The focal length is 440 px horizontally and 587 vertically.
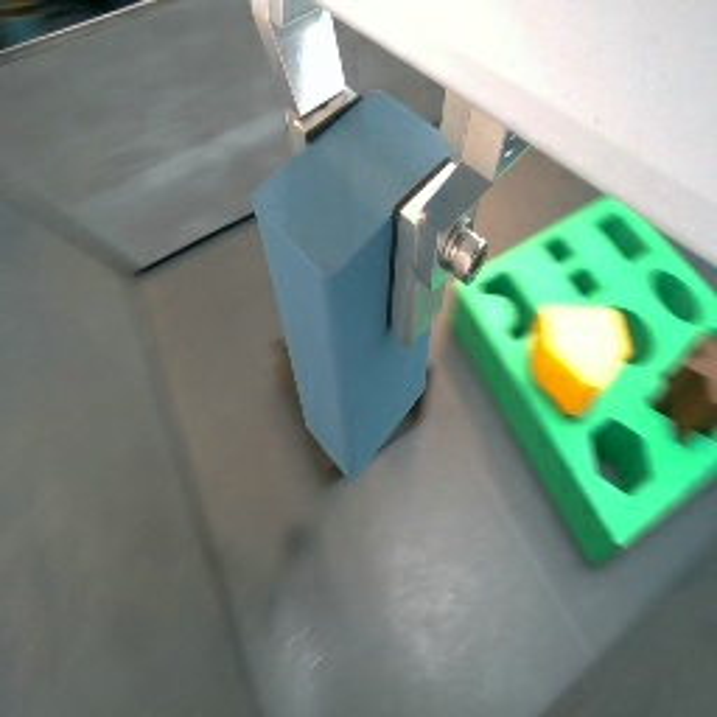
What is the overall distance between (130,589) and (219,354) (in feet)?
0.677

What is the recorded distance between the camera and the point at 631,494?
1.268 feet

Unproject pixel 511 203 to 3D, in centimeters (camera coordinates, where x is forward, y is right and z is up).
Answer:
(57.0, 21.0, 15.3)

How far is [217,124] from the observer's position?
1.758 ft

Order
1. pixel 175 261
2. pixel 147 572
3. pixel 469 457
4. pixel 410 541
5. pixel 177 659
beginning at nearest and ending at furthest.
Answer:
pixel 177 659
pixel 147 572
pixel 410 541
pixel 469 457
pixel 175 261

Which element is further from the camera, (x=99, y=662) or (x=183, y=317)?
(x=183, y=317)

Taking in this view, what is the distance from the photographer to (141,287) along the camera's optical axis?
0.520 m

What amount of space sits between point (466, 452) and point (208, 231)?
366 mm

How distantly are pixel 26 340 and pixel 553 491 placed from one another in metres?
0.488

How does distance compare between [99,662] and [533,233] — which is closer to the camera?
[99,662]

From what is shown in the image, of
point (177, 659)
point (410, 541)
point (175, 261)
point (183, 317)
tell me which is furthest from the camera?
point (175, 261)

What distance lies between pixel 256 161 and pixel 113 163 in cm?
16.5

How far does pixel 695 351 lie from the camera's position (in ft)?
1.175

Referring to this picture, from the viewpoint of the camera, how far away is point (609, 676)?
1.091 feet

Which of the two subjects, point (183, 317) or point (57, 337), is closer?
point (57, 337)

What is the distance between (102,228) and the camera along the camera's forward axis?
0.507 meters

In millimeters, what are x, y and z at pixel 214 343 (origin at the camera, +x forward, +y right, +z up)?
(486, -151, 13)

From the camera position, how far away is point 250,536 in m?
0.398

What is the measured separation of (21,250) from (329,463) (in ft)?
1.149

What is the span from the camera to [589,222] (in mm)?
486

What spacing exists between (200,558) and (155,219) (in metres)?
0.314

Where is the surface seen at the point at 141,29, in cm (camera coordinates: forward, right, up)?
(50.1, -24.2, 28.6)

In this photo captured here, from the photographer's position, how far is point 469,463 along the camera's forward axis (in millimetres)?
424
